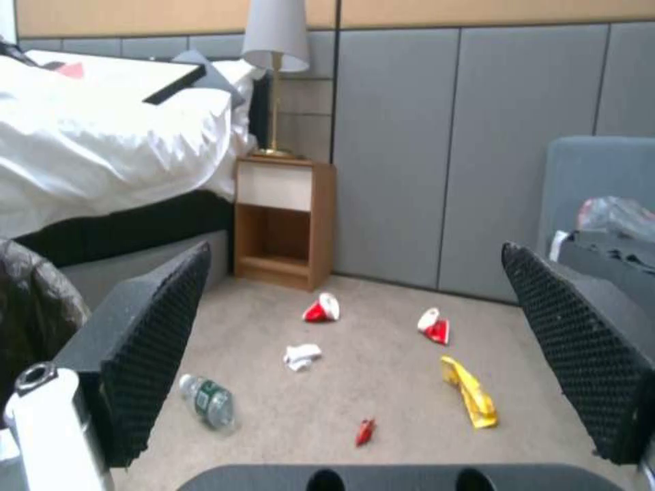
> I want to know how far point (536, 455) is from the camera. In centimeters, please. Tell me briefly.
Close to 69 centimetres.
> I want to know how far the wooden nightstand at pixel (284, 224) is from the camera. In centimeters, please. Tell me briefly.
Close to 185 centimetres.
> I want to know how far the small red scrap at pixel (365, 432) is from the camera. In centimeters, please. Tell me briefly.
Close to 71 centimetres.
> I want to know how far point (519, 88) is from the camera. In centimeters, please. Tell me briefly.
Close to 142 centimetres.
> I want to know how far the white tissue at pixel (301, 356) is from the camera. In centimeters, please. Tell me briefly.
Close to 98 centimetres.
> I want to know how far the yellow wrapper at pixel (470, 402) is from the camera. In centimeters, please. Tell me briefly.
Close to 79 centimetres.
